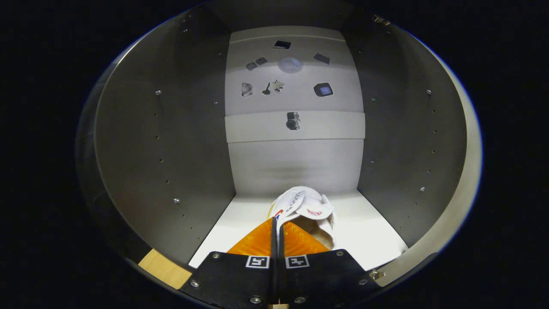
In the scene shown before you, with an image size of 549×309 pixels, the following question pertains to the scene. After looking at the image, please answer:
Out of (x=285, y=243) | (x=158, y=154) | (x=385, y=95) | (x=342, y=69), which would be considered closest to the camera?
(x=285, y=243)

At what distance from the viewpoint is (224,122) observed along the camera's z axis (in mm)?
300

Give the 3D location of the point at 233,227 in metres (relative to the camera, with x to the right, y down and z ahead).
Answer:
(-0.085, 0.144, 0.224)

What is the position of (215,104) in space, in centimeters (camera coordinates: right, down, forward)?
(-13.2, -13.3, 25.1)

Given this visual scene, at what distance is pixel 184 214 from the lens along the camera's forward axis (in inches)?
6.02

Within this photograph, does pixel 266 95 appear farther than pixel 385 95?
Yes

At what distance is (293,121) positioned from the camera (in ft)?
0.97

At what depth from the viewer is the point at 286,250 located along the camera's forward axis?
8.2 centimetres

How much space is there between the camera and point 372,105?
0.773ft

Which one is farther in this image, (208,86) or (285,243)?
(208,86)

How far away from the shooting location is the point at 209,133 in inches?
9.47

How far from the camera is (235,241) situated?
0.619 feet

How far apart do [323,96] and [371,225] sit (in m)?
0.33

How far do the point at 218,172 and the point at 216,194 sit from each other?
2.11 inches

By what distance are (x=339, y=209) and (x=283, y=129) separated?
0.23m

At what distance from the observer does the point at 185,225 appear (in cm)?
14.7

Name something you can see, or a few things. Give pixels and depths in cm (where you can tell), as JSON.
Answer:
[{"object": "cabinet floor", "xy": [369, 234], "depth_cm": 17.3}, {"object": "open shoe cabinet", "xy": [162, 141], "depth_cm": 12.6}, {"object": "white shoe", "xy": [306, 207]}]

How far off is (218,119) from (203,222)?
23.8cm
